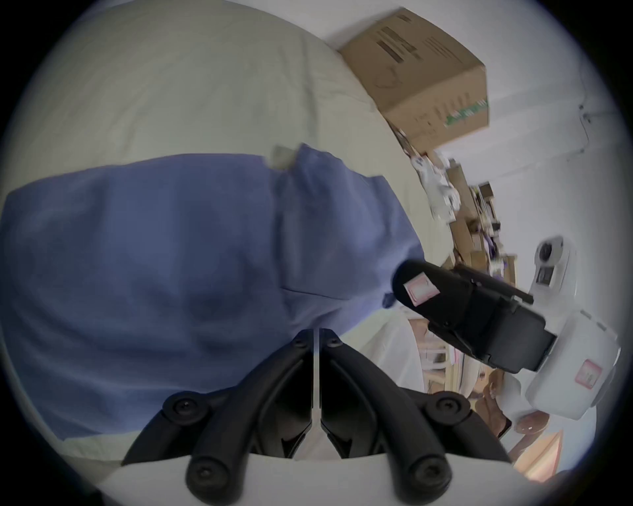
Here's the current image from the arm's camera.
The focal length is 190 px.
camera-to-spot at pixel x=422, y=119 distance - 589mm
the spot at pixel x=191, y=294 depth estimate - 102mm
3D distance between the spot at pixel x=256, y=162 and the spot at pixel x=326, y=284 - 125mm
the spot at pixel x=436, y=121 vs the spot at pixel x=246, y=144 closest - The spot at pixel x=246, y=144
